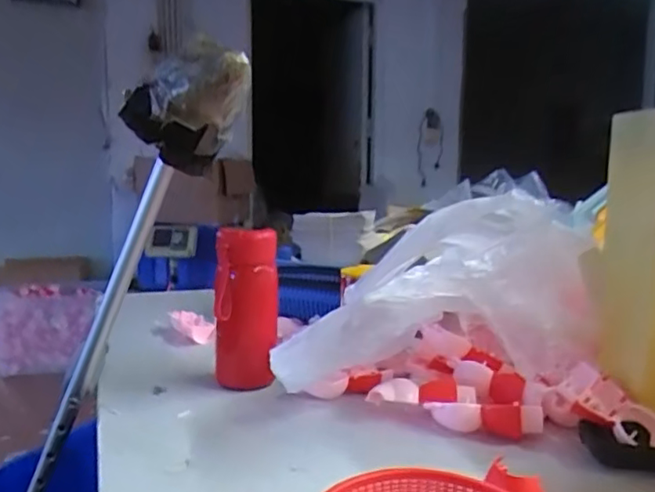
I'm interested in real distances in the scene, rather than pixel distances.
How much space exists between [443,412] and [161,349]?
44.6cm

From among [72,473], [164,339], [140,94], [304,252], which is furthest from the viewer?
[72,473]

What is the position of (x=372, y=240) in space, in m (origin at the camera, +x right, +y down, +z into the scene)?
(0.074, -0.010, 0.984)

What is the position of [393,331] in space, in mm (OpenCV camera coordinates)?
(63, 81, 568)

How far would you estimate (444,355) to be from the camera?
65.2 centimetres

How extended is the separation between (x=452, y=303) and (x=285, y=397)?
216 mm

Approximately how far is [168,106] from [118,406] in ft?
1.053

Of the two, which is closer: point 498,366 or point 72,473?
point 498,366

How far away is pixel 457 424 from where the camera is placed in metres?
0.565

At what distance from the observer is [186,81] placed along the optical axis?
50.7 centimetres

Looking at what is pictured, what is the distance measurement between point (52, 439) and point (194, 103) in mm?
405

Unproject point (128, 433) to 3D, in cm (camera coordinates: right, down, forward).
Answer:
(-19.0, 18.0, 57.0)

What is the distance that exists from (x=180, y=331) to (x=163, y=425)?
31.0cm

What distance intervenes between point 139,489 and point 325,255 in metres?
0.541

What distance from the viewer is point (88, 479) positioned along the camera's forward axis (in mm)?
1119

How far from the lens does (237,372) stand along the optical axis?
2.589 feet

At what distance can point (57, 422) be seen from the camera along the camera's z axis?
652 millimetres

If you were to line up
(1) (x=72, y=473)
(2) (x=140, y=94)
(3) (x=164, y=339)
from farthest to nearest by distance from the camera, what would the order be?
(1) (x=72, y=473) > (3) (x=164, y=339) > (2) (x=140, y=94)

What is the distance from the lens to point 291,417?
59.8cm

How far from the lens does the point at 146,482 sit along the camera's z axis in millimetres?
490

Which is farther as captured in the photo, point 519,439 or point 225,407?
point 225,407

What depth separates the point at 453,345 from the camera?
2.116 feet
